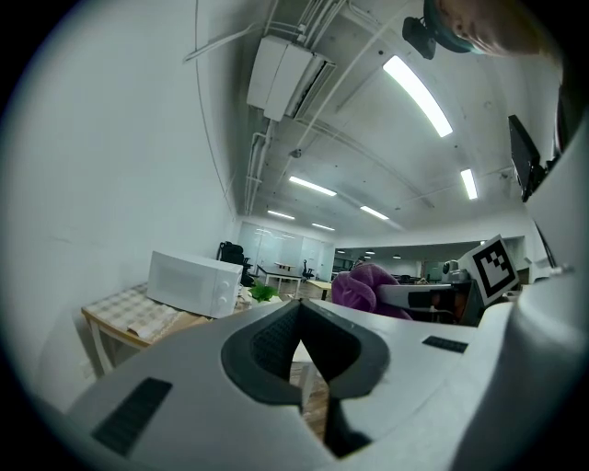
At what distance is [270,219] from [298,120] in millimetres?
4201

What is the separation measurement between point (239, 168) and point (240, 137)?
967mm

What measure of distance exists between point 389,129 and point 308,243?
4.804 metres

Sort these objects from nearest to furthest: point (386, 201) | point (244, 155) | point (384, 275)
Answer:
point (384, 275) < point (244, 155) < point (386, 201)

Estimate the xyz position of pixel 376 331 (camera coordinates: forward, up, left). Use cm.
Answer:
(5.6, -4.9, -4.1)

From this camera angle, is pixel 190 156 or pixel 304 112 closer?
pixel 190 156

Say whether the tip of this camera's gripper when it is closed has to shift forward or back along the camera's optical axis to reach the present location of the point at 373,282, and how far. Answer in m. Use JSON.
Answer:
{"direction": "forward", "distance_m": 0.064}

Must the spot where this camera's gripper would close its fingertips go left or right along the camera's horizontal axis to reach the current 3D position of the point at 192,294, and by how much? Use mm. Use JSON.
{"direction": "left", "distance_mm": 469}

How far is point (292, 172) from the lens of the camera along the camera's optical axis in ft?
12.288

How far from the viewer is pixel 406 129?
1.480 m

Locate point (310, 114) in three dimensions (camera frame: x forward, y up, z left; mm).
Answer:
(1714, 1819, -222)

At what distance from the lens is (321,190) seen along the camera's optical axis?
297.6cm

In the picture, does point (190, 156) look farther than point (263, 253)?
No

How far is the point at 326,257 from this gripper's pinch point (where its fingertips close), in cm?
597.4

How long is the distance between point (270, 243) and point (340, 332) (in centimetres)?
566.8

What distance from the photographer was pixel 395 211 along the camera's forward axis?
13.166 ft

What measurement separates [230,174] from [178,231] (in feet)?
5.883

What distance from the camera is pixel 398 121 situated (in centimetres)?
142.8

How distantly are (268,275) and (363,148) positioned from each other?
9.578 ft

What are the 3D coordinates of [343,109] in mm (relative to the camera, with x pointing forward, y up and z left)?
(1544, 1817, -691)

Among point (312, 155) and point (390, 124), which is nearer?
point (390, 124)

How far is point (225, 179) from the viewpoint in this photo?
2245 millimetres

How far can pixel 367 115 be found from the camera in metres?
1.527

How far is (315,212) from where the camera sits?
19.742 ft

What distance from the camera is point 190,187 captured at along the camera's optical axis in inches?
44.94

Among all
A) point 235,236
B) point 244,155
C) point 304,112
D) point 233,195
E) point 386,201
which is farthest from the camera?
point 235,236

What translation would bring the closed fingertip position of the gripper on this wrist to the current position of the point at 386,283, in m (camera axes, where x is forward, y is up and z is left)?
(0.061, -0.017, -0.121)
